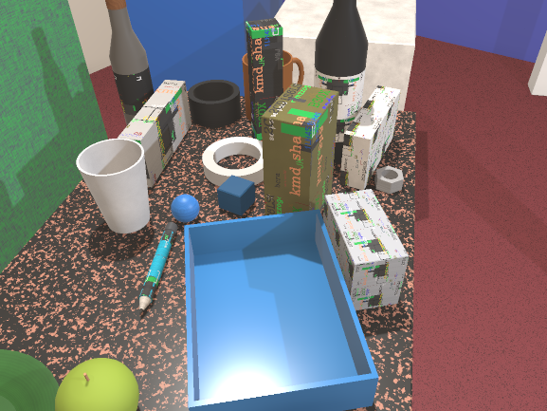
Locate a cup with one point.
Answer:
(118, 188)

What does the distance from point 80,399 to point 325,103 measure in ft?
1.353

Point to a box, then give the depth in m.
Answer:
(365, 248), 0.518 m

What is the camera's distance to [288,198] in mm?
630

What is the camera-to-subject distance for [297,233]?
2.060 ft

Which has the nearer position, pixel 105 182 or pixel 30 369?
pixel 30 369

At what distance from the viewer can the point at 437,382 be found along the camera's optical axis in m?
1.448

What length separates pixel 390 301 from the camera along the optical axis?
1.822 feet

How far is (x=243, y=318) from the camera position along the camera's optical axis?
54.6 cm

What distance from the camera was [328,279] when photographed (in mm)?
582

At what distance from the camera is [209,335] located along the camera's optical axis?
1.738 ft

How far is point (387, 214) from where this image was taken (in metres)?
0.683

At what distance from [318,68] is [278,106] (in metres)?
0.152

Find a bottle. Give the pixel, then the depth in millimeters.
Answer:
(127, 59), 769 millimeters

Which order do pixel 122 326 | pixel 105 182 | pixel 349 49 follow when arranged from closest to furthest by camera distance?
pixel 122 326, pixel 105 182, pixel 349 49

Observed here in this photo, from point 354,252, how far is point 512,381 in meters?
1.230

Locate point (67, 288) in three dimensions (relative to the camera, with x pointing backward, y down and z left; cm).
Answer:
(-59.0, 10.3, 25.6)

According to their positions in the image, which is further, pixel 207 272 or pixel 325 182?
pixel 325 182

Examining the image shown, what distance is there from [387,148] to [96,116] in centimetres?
65.8

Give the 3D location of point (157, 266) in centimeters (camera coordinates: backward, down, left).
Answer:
(-59.4, 7.6, 14.5)
